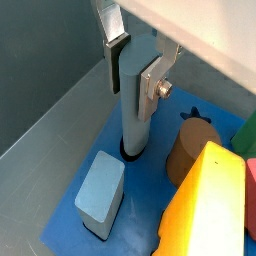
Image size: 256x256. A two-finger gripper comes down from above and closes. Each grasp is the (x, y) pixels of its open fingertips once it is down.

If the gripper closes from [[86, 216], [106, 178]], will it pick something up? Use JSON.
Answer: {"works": false, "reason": "too_narrow"}

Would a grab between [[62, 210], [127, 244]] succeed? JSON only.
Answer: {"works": true}

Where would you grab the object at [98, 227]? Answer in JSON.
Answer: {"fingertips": [[79, 253], [120, 158]]}

